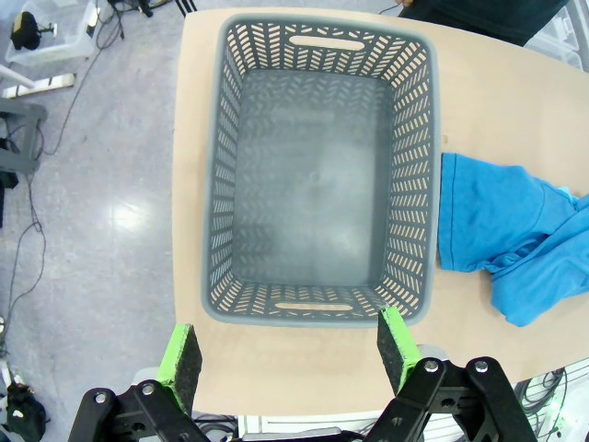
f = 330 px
Compute the depth of the surface at (311, 213) in camera coordinates. Answer in cm. A rough figure will do. Answer: 42 cm
Tell me how far into the scene the surface at (107, 378) sits, measured from the camera. Answer in cm. A rough figure will do. Answer: 131 cm
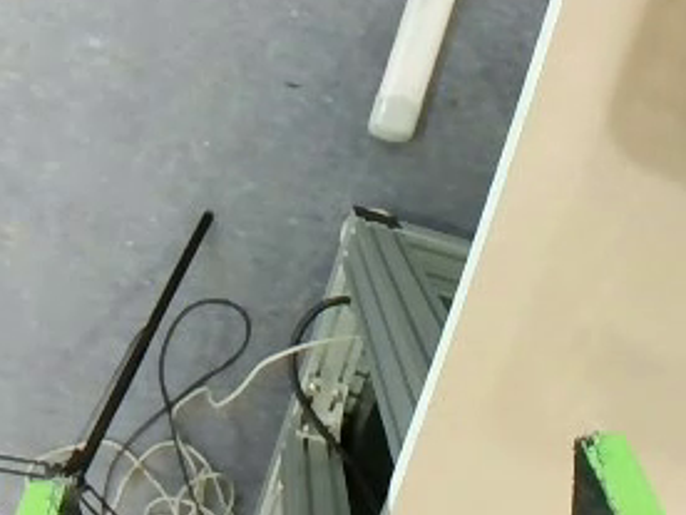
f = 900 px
Compute the depth of the surface at (187, 513) in camera coordinates. Answer in cm. A rough figure will do. Answer: 135 cm
Tell me how far into the scene the surface at (177, 16) sits, measured from the camera. Answer in cm. A rough figure will do. Answer: 114 cm
